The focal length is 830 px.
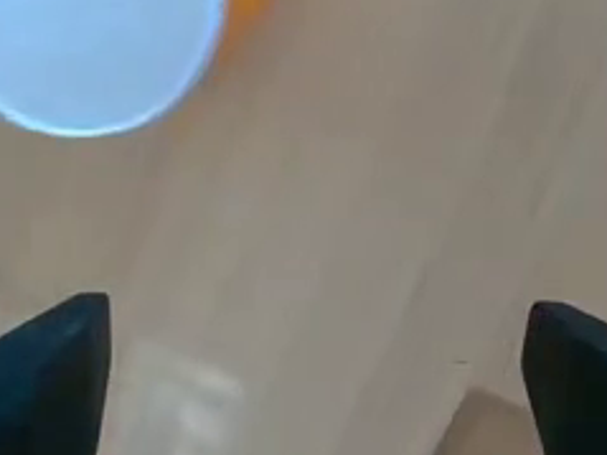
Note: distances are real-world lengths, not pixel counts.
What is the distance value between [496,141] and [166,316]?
9.1cm

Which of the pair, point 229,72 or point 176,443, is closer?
point 229,72

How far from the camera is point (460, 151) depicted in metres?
0.185

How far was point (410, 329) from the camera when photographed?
0.202 metres

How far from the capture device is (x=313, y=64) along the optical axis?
0.601ft

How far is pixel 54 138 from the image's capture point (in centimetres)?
19.7

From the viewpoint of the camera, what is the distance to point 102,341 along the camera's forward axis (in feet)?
0.325

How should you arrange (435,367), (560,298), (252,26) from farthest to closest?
(560,298) > (435,367) > (252,26)

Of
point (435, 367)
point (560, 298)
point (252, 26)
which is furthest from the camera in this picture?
point (560, 298)

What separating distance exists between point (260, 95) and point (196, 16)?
0.069 metres

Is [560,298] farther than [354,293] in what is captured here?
Yes

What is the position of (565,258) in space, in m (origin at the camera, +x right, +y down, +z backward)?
(0.105, 0.012, -0.342)

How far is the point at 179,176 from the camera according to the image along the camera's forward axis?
196mm

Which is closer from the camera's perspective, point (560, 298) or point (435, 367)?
point (435, 367)

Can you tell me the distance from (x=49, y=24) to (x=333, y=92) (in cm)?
7.8

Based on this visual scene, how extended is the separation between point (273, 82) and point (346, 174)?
0.027 metres

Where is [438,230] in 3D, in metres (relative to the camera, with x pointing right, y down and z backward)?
(0.031, 0.000, -0.192)

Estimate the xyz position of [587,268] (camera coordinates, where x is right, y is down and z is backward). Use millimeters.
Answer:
(114, 16, -343)

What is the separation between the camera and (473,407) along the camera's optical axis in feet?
1.214

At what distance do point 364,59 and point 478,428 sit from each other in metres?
0.237

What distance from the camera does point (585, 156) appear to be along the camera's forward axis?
12.89 inches

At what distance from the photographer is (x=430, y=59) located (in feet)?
0.590

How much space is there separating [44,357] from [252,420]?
139mm
